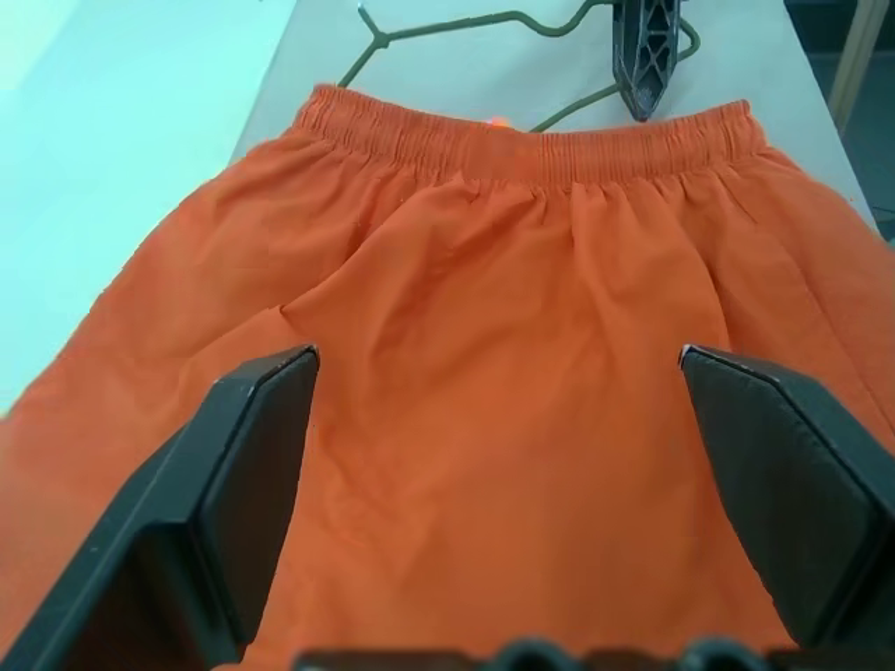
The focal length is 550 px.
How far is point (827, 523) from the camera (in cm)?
6.6
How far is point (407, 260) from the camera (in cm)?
24.1
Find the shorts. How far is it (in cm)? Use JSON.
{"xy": [498, 287], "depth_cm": 24.2}
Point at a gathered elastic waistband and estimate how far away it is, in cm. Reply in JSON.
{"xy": [421, 140], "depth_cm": 28.6}
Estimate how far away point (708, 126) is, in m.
0.251
